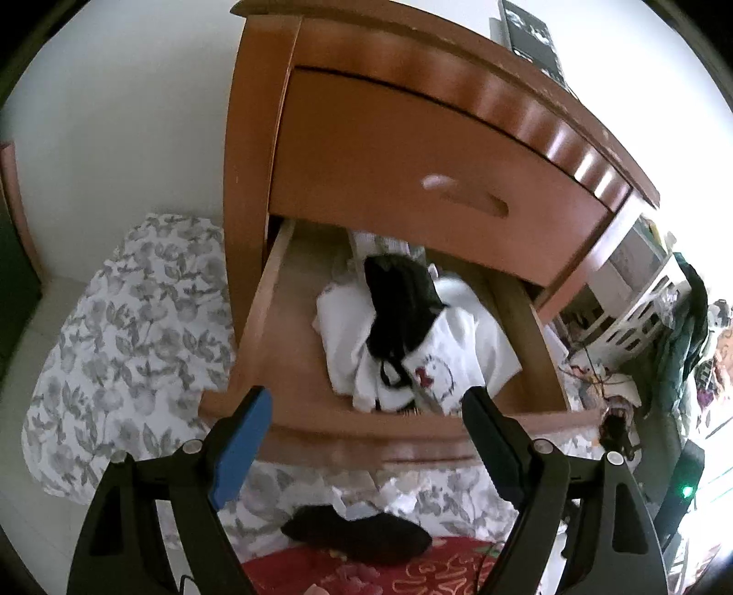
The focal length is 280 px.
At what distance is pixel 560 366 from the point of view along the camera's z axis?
65.2cm

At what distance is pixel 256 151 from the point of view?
0.201 m

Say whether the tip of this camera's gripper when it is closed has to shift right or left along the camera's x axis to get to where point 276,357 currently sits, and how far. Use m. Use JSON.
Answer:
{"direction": "left", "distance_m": 0.090}

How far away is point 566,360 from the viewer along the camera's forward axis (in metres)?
0.675

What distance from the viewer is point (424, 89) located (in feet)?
0.543

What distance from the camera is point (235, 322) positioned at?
37.6cm

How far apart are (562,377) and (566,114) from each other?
0.705 metres

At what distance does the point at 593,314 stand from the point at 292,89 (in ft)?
4.009

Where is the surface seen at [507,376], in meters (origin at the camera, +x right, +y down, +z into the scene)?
(0.178, 0.077, 0.312)

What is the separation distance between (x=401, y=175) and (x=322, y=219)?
3.48 inches

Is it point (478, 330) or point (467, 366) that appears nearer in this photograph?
point (467, 366)

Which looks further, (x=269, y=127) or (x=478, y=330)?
(x=478, y=330)

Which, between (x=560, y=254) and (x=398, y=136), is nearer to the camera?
(x=398, y=136)

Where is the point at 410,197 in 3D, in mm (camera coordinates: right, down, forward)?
(43, -111, 249)

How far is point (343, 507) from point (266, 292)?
25.6 cm

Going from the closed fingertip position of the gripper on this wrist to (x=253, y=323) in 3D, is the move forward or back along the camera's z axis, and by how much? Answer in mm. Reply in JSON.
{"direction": "forward", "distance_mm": 88}

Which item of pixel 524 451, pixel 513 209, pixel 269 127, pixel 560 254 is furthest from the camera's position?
pixel 560 254

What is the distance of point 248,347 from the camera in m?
0.204

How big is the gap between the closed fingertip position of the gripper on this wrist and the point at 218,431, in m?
0.072

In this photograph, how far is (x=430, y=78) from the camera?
6.16 inches

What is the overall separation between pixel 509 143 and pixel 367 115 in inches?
5.12

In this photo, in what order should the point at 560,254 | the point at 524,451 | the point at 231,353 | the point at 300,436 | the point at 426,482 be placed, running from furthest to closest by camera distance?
the point at 231,353 → the point at 426,482 → the point at 560,254 → the point at 300,436 → the point at 524,451

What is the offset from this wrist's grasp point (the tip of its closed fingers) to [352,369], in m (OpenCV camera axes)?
(-0.012, 0.018, 0.138)

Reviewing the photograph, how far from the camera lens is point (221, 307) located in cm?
48.3

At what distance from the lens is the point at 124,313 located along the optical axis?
401 millimetres

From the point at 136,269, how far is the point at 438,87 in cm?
65.0

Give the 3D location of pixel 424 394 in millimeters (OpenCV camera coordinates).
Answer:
(56, 76, 255)
